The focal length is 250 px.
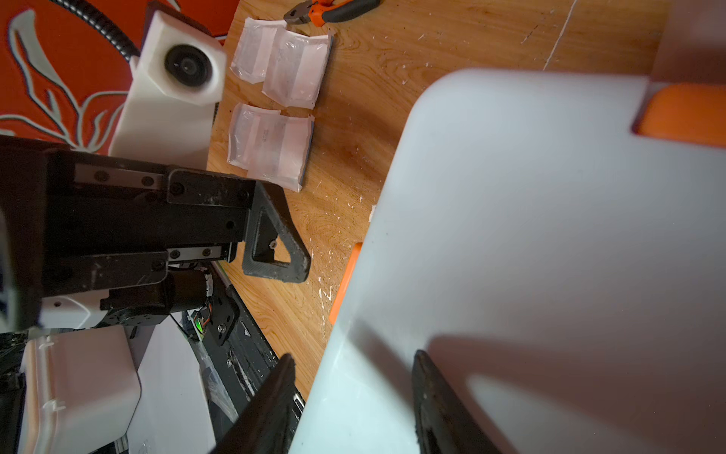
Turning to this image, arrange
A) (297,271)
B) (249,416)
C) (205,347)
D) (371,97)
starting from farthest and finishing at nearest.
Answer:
(205,347), (371,97), (297,271), (249,416)

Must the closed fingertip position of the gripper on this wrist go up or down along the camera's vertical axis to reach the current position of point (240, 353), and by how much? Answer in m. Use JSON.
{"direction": "down", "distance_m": 0.134}

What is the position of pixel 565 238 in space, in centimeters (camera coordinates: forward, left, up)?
(7.5, -6.2, -0.4)

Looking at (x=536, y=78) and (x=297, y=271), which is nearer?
(x=536, y=78)

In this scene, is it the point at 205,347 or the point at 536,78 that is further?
the point at 205,347

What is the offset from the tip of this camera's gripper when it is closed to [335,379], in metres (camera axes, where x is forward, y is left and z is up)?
(0.013, 0.009, -0.012)

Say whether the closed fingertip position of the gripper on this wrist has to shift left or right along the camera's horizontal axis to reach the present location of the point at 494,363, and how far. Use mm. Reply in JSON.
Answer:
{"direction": "right", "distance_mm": 43}

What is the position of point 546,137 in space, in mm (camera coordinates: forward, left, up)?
(80, -60, 25)

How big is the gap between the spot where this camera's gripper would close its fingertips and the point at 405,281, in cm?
3.5

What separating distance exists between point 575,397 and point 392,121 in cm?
26.2

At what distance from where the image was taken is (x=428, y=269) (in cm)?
9.5

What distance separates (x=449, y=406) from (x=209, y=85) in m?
0.179

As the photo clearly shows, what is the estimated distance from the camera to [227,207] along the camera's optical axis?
0.179 meters

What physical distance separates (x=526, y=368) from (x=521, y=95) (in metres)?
0.081

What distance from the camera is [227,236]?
179 millimetres

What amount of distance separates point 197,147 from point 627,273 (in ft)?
0.672

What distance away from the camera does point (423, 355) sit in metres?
0.090

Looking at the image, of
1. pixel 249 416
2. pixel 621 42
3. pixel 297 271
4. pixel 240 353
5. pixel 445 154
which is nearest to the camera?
pixel 249 416

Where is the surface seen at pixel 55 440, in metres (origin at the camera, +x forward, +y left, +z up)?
(0.476, 0.561, -0.383)

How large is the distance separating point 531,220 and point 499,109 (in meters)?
0.037

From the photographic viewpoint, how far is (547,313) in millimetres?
75

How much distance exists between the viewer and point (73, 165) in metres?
0.127

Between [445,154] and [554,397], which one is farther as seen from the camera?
[445,154]

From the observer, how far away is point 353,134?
1.020 ft

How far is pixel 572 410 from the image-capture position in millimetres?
72

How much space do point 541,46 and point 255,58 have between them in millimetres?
397

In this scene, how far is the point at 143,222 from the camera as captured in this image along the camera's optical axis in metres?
0.146
